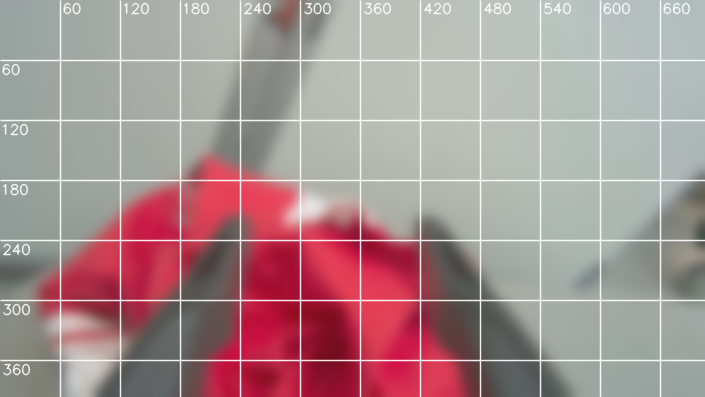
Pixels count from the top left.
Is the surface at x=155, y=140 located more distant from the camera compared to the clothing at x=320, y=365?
yes
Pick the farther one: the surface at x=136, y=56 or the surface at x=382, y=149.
That's the surface at x=382, y=149.
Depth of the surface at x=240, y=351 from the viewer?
Maybe 5.8 in.
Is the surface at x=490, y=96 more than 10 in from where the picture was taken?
yes
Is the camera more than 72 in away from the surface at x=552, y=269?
no
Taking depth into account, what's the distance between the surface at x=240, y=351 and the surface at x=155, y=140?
approx 16.3 in
